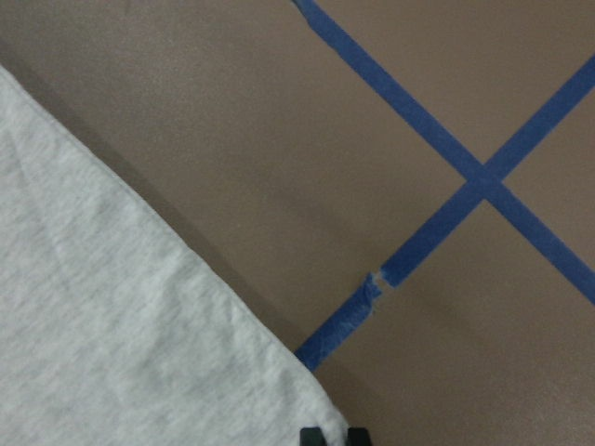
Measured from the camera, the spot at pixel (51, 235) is 16.7 cm away.
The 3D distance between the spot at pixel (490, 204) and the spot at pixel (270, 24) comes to 12.3 cm.
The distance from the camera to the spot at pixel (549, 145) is 18.3 cm.
